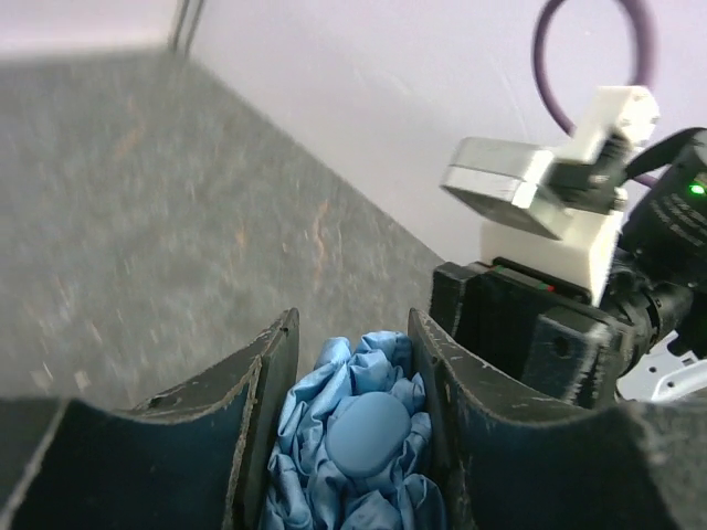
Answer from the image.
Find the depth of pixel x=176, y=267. 428 mm.
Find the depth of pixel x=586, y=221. 166 mm.
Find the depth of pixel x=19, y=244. 357 mm.
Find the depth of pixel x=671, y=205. 199 mm.
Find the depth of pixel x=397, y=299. 591 mm.
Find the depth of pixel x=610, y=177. 149 mm.
